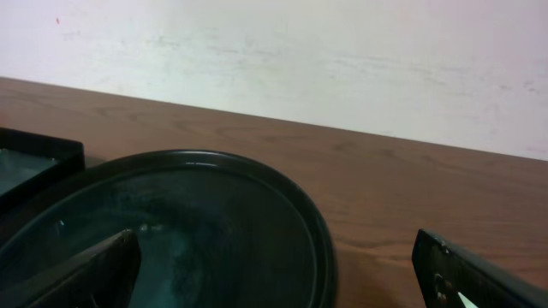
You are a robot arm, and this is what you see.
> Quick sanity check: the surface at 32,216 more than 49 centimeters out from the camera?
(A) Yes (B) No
(B)
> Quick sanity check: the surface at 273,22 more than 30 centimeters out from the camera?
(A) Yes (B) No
(A)
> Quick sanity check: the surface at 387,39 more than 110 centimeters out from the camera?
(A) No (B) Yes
(A)
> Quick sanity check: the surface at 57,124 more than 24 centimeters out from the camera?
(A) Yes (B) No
(A)
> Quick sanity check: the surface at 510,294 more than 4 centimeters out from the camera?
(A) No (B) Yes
(B)
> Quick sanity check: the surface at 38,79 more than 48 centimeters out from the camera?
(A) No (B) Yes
(B)
